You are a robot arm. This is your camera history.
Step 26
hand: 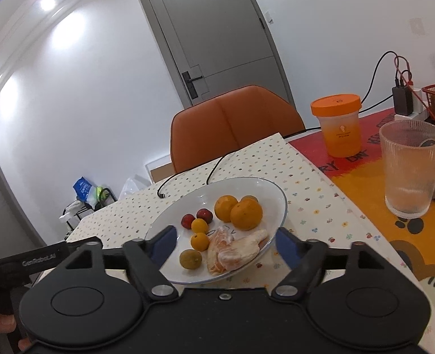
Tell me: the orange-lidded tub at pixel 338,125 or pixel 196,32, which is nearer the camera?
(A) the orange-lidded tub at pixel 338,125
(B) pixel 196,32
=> (A) the orange-lidded tub at pixel 338,125
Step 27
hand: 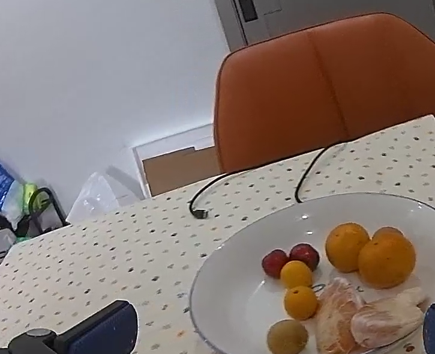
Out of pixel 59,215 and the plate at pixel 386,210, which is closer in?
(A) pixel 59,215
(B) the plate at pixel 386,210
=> (B) the plate at pixel 386,210
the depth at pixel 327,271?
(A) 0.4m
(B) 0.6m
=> (A) 0.4m
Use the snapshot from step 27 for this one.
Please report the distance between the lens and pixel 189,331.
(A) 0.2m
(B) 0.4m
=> (B) 0.4m
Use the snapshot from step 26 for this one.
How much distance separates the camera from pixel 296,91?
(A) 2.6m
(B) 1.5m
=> (B) 1.5m
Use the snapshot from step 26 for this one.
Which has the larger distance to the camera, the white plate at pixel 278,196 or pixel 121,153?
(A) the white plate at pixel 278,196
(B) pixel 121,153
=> (B) pixel 121,153
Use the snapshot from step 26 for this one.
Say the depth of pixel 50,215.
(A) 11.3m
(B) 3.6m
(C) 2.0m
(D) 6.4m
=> (C) 2.0m
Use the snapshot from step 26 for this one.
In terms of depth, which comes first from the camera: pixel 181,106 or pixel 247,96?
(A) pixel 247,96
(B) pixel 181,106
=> (A) pixel 247,96
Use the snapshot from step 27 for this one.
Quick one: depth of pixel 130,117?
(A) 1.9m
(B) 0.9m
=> (A) 1.9m
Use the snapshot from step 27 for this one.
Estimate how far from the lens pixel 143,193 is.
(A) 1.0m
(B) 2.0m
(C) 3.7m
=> (B) 2.0m
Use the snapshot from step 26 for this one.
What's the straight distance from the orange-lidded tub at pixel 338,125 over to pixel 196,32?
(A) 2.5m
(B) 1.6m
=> (B) 1.6m
